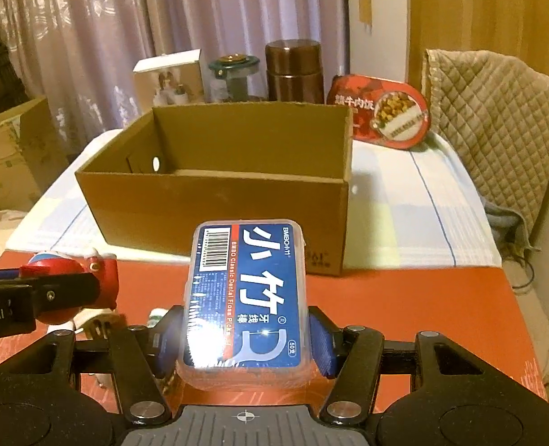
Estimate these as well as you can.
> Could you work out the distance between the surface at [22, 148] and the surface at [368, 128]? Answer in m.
Somewhere around 1.141 m.
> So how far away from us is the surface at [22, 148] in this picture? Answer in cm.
94.4 cm.
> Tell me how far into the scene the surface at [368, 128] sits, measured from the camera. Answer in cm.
Maybe 62.3 cm.
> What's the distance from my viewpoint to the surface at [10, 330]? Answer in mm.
Approximately 100 mm.
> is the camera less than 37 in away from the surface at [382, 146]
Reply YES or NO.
YES
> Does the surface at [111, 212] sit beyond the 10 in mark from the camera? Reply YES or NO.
YES
